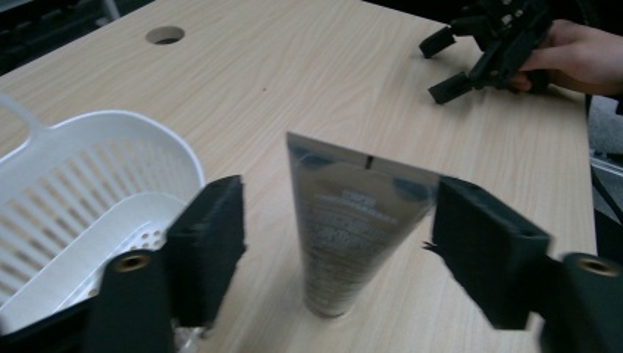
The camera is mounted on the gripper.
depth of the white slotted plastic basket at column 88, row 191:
19.8 cm
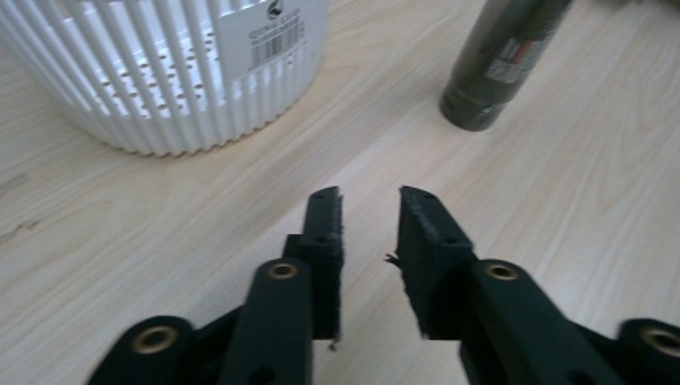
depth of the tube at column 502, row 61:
17.1 cm
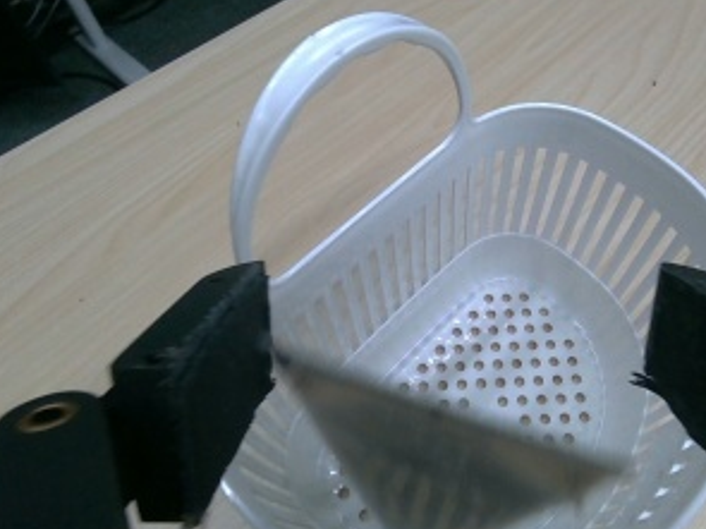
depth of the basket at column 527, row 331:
24.0 cm
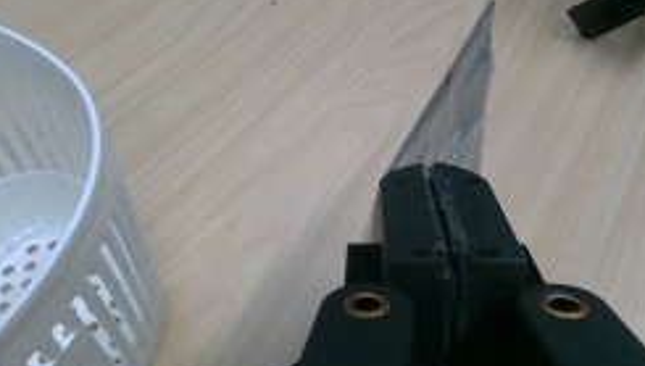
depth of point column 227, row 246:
26.0 cm
